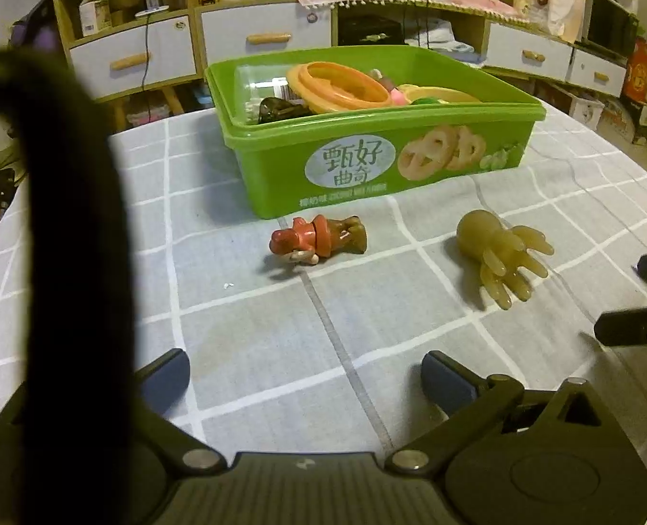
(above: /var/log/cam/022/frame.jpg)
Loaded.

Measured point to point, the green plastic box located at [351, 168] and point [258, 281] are 0.089 m apart.
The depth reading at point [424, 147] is 0.220 m.
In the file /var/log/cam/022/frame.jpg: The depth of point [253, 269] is 0.192 m.
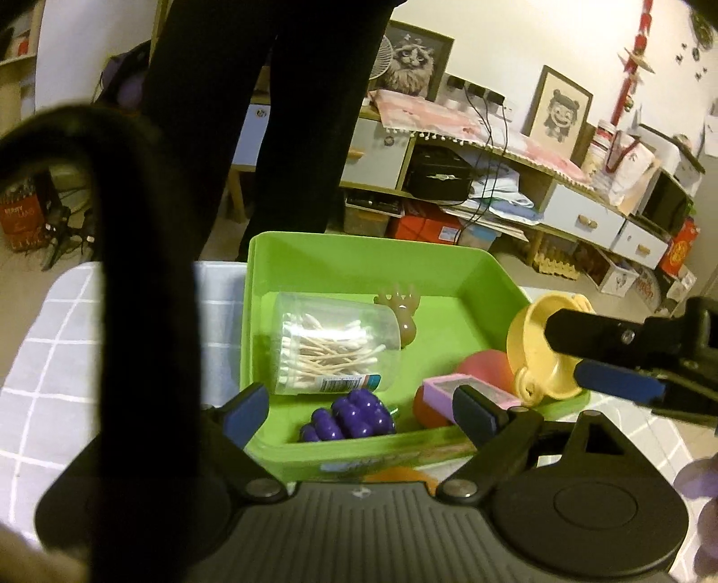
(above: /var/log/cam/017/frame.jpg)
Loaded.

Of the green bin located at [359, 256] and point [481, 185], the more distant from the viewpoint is point [481, 185].
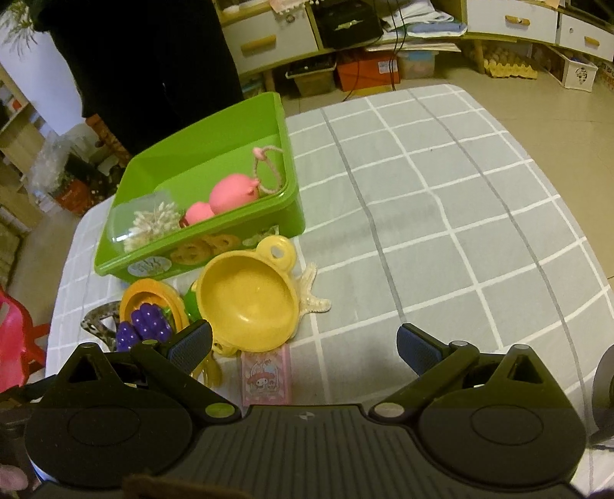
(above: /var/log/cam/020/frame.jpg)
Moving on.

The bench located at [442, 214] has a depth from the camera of 0.246 m.
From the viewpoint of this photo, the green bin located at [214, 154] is 0.386 m away.
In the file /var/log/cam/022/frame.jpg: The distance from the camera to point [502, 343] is 0.156 m.
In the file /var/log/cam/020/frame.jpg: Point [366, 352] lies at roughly 0.209 m from the camera.
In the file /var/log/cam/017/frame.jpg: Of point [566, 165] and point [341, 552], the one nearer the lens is point [341, 552].
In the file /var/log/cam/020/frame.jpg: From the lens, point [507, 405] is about 0.048 m away.
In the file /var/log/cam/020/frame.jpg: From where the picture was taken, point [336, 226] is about 0.270 m away.
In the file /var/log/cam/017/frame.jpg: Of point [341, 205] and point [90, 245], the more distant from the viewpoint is point [341, 205].
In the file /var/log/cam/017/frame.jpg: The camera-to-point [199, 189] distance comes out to 0.448 m.
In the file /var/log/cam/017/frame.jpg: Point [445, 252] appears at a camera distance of 0.334 m.
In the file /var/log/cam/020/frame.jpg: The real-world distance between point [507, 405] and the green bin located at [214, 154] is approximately 0.427 m.
